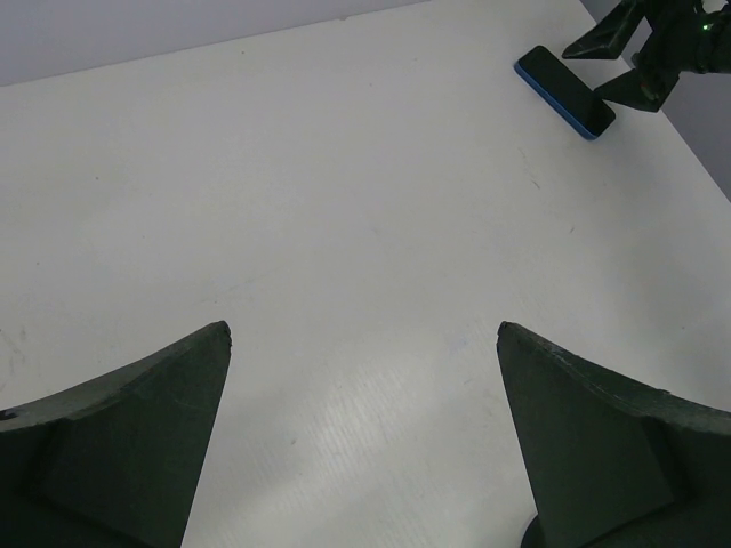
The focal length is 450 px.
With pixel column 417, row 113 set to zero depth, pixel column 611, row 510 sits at -43.5 cm.
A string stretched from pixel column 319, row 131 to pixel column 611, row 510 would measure 44.8 cm.
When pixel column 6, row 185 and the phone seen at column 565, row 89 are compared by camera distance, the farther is the phone seen at column 565, row 89.
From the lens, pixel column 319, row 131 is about 47.1 cm away.
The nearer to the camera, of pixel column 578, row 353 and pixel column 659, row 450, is pixel column 659, row 450.
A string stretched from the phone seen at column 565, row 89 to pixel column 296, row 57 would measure 35.6 cm.
